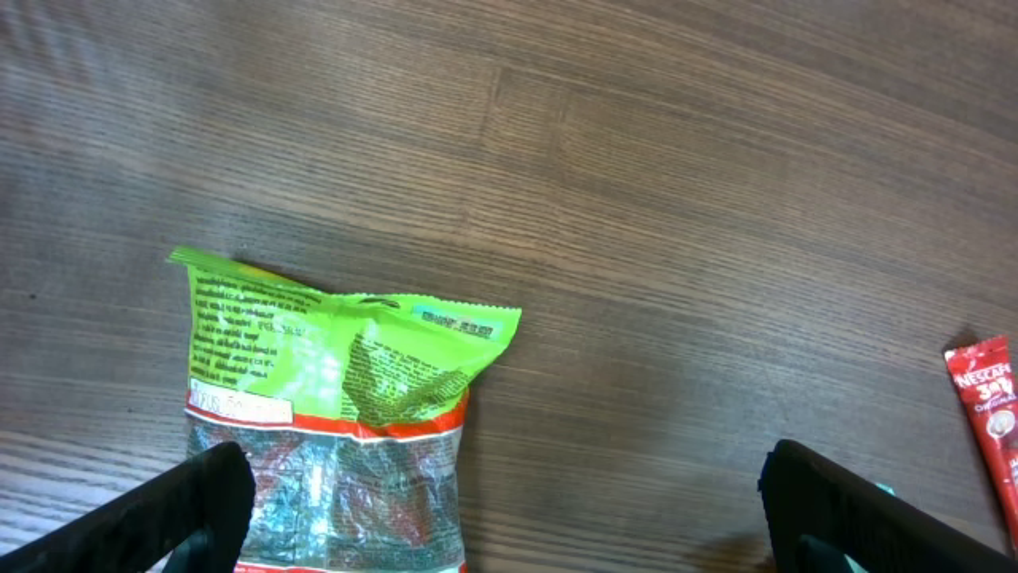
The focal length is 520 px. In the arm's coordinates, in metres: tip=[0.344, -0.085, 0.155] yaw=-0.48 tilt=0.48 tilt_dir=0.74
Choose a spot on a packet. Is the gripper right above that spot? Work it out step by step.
Packet: at (330, 374)
Going straight down, the gripper lands at: (454, 360)
Error right in the image ≈ -0.052 m
Error up in the image ≈ -0.004 m
Image right, in the arm's axes = (cos(yaw), sin(yaw)) = (cos(-0.48), sin(-0.48)) = (0.887, -0.462)
Image up, in the arm's axes = (-sin(yaw), cos(yaw)) = (0.462, 0.887)
Move = error right × image right + error up × image up = -0.052 × (0.887, -0.462) + (-0.004) × (0.462, 0.887) = (-0.048, 0.020) m
New position = tip + move = (0.344, -0.085) + (-0.048, 0.020) = (0.296, -0.065) m
Length of the move = √((-0.048)² + 0.020²) = 0.052 m
Lined up (within 0.02 m)? 0.052 ≥ 0.02, so no
